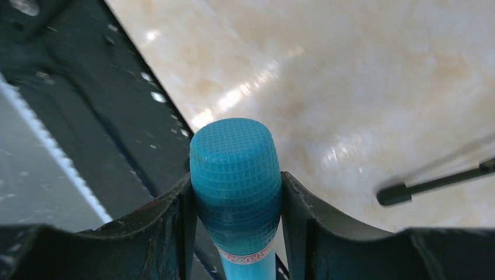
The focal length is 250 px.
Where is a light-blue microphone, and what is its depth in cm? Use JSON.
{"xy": [236, 180], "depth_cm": 10.4}
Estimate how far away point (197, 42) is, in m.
0.189
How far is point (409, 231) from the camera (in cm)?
3.8
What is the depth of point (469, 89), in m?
0.164
